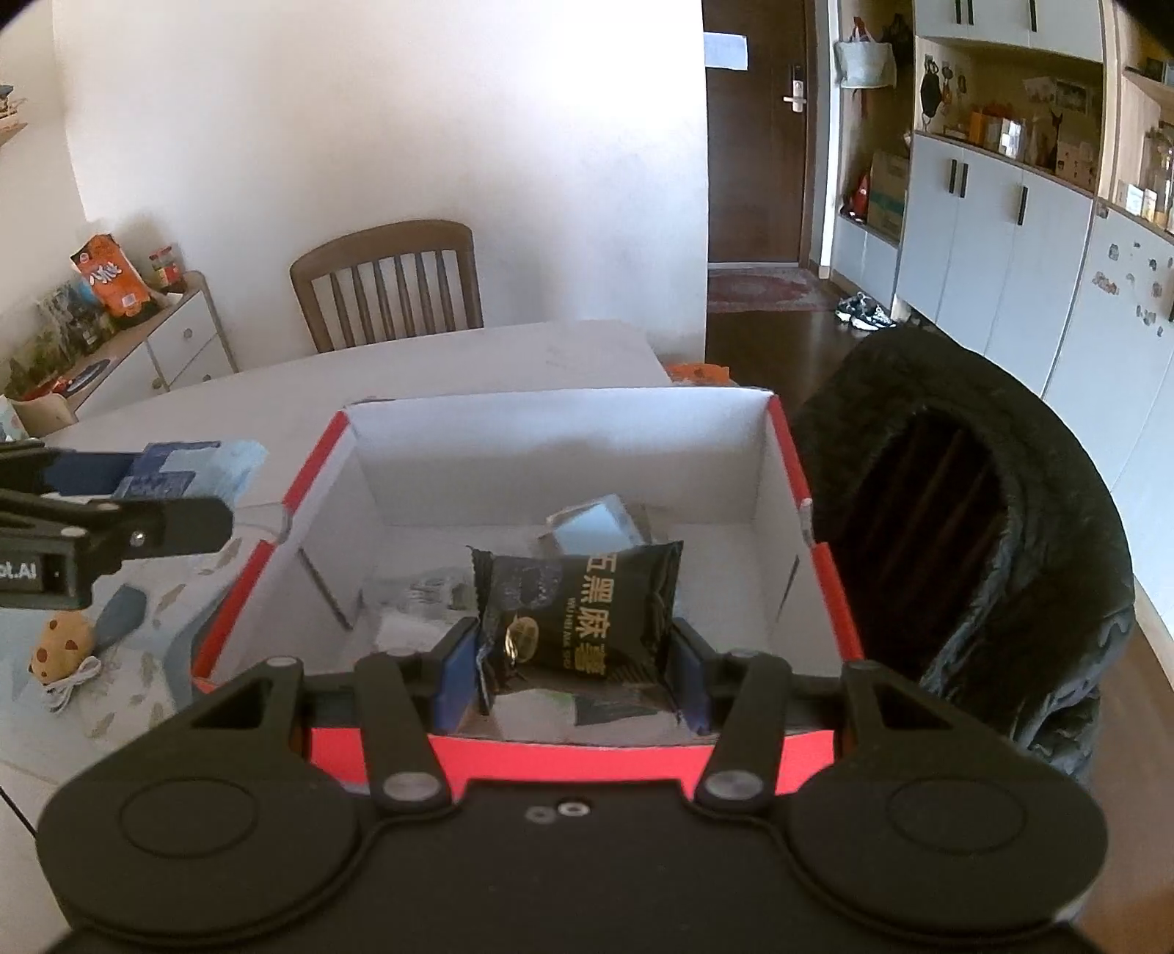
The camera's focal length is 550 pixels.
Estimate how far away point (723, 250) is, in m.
2.74
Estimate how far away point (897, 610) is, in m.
0.62
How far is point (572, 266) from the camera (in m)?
1.24
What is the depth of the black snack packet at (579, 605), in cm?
13.8
